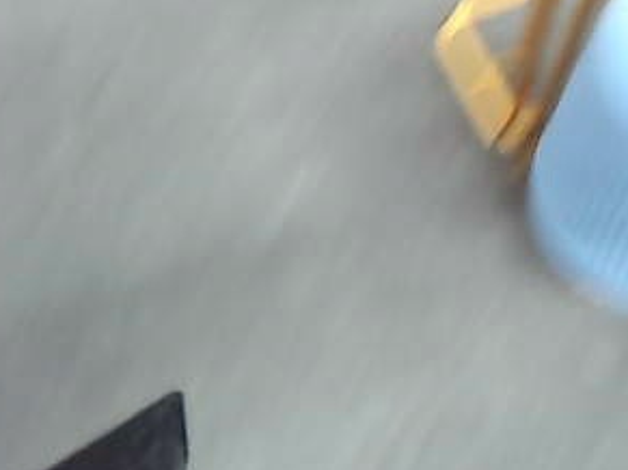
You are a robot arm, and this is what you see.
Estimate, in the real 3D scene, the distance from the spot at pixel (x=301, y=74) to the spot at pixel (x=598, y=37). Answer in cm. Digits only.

17.2

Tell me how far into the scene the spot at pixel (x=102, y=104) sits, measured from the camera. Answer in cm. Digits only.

38.3

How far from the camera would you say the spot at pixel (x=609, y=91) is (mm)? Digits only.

228

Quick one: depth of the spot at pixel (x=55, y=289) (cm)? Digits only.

36.2

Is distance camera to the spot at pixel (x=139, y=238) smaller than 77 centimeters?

Yep

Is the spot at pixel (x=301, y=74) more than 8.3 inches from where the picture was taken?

Yep

